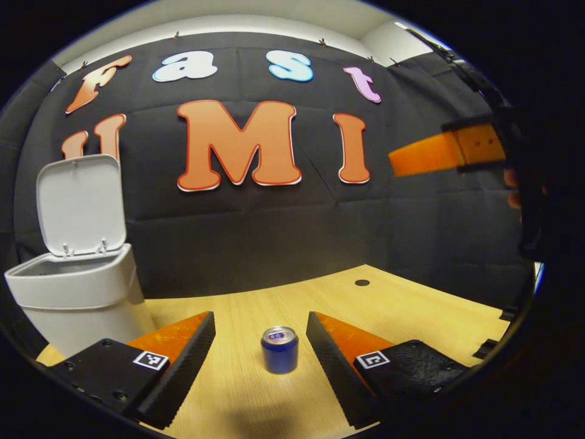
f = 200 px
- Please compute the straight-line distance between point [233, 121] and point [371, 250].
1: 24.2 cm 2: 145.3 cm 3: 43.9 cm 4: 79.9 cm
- 4
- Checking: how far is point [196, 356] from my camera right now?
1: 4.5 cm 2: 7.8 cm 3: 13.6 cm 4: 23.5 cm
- 2
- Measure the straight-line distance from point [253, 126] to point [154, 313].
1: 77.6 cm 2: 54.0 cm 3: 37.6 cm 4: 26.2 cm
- 1
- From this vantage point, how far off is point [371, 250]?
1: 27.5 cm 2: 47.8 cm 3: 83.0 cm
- 3
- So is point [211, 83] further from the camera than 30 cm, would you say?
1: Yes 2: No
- 1
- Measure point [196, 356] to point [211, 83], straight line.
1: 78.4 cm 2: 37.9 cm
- 1
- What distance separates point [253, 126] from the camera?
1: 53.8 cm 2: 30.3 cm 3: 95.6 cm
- 1
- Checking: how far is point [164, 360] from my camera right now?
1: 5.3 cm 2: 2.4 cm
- 1
